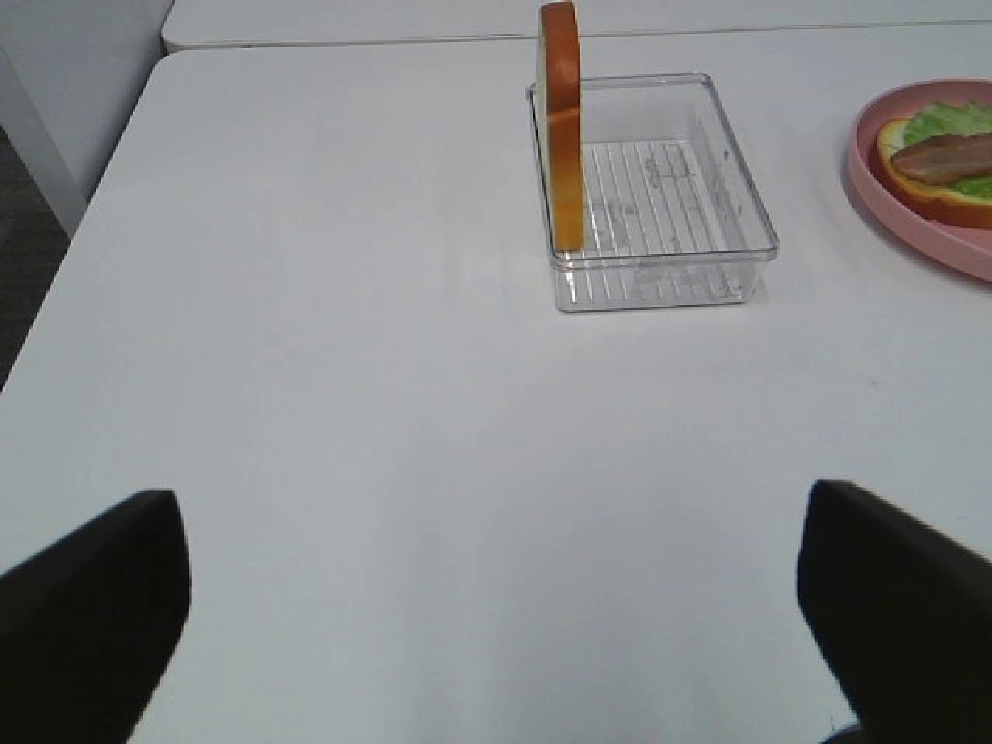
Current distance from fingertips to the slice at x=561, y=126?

14.2 in

